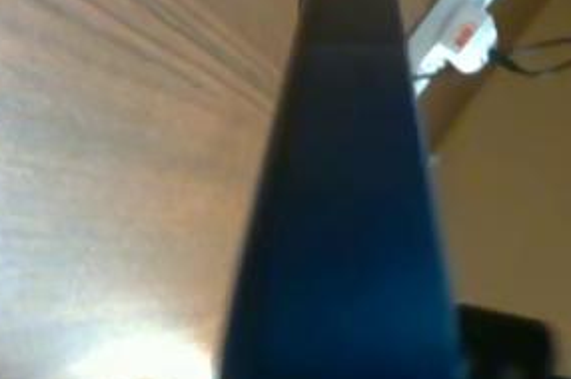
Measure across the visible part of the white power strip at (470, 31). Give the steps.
Actual span ≈ 6.4 cm
Edges: (436, 4), (492, 48)
Apparent span = √((492 − 436)² + (48 − 4)²) = 71 px
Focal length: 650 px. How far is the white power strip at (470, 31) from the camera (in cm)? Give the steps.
Depth = focal length × actual span ÷ apparent span = 650 × 6.4 ÷ 71 = 58.6 cm
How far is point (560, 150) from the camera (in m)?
0.94
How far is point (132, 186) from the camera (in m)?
0.37
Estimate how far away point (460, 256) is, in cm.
94.5
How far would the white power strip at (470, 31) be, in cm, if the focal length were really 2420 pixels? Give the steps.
Depth = focal length × actual span ÷ apparent span = 2420 × 6.4 ÷ 71 = 218.1 cm
